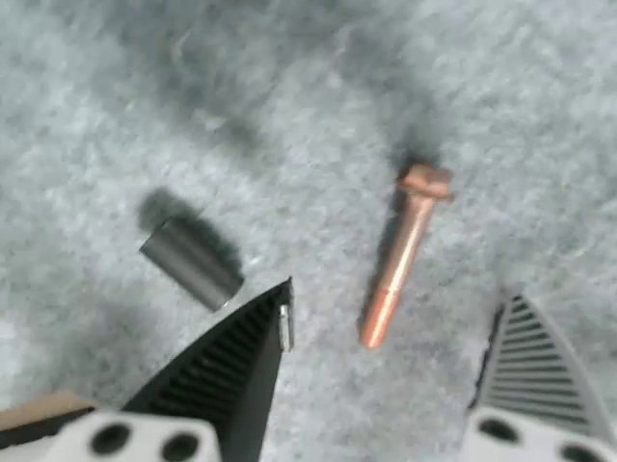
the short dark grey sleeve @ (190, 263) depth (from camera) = 14.4 centimeters
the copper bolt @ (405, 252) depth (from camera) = 15.3 centimeters
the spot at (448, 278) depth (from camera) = 16.7 centimeters
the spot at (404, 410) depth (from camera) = 18.6 centimeters
